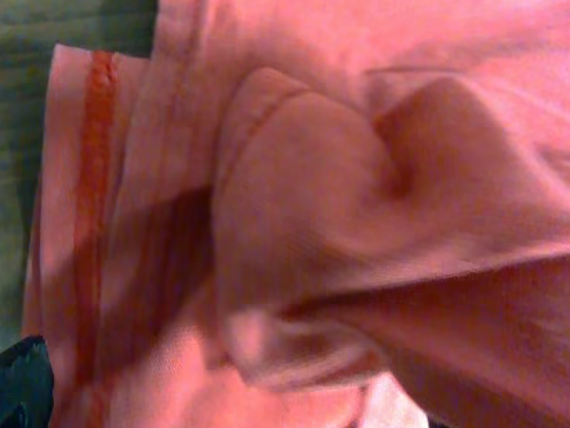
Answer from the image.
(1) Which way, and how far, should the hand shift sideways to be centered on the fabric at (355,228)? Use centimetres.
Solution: right by 2.2
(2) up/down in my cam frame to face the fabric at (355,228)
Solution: up
